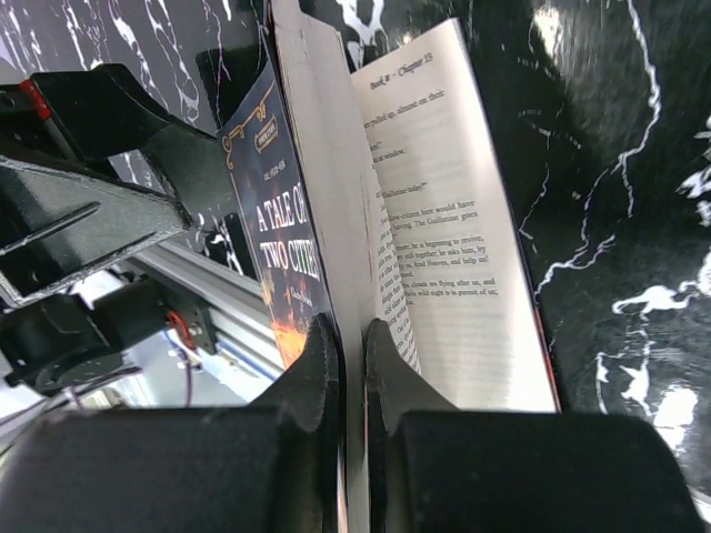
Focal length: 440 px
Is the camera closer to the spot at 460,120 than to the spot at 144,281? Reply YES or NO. YES
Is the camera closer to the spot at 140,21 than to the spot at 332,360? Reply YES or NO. NO
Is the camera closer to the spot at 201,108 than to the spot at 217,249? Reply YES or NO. YES
